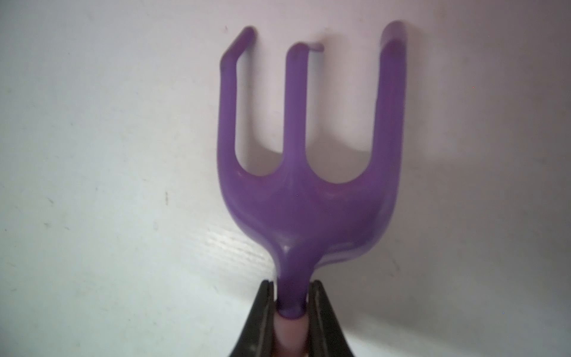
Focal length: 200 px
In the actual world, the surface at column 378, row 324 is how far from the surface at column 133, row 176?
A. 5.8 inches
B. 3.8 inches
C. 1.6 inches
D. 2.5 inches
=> A. 5.8 inches
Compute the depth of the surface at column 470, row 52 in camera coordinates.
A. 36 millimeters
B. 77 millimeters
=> B. 77 millimeters
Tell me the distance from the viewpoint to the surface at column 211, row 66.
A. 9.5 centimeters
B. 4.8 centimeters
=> A. 9.5 centimeters
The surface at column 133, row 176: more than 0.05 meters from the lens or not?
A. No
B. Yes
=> B. Yes
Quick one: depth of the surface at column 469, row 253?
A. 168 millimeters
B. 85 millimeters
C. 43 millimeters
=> B. 85 millimeters
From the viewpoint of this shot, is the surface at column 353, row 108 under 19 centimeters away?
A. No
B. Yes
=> B. Yes
